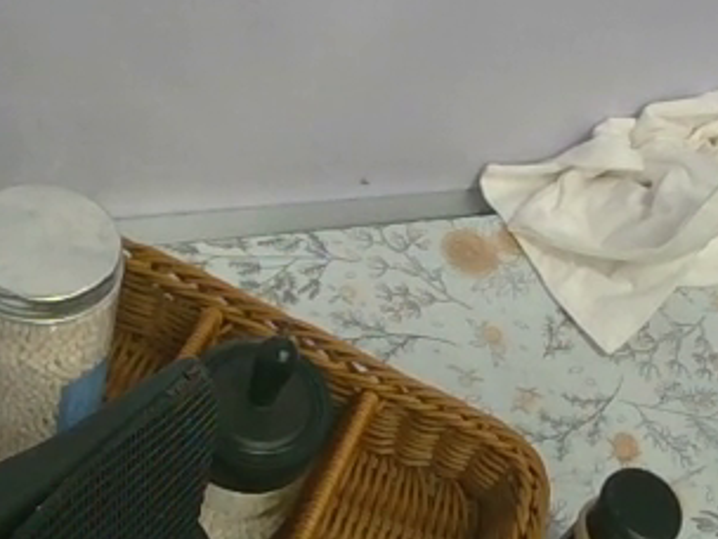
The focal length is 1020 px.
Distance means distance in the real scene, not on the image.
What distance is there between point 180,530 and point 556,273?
566 millimetres

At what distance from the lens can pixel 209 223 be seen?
2.114 ft

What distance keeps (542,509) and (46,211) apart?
0.27m

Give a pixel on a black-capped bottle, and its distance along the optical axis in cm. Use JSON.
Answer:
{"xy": [265, 436], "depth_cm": 41.6}

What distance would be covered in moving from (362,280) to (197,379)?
19.42 inches

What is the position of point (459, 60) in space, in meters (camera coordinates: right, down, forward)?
(0.063, -0.129, 0.623)

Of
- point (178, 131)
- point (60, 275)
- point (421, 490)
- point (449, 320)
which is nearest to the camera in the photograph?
point (60, 275)

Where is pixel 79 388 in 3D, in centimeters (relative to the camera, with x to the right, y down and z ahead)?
(-11.3, 4.9, 43.5)

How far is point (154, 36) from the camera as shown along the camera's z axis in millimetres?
533

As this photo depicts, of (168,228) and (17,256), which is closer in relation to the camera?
(17,256)

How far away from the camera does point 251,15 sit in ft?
1.78

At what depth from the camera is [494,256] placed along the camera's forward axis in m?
0.68

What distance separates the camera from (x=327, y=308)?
0.62m

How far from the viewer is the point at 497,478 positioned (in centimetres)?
52.1

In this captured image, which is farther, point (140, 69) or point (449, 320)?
point (449, 320)

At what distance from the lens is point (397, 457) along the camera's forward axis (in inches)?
21.58

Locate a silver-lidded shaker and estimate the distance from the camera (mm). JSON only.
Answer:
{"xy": [38, 303], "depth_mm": 381}

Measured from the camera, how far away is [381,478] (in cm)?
54.5

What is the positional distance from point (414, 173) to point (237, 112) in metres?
0.15
